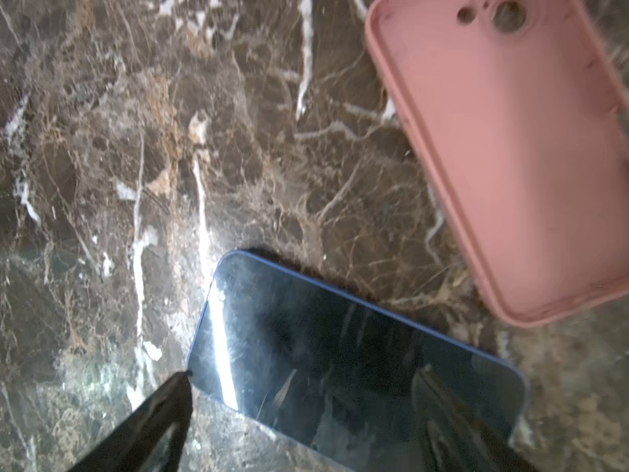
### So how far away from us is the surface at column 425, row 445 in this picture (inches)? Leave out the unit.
3.4

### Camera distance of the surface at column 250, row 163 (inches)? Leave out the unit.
5.4

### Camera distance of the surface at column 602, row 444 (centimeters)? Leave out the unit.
11.8

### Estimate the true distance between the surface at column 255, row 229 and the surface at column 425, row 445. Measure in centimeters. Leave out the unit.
10.6

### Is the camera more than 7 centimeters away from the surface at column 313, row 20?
Yes

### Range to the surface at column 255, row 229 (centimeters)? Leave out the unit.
13.7

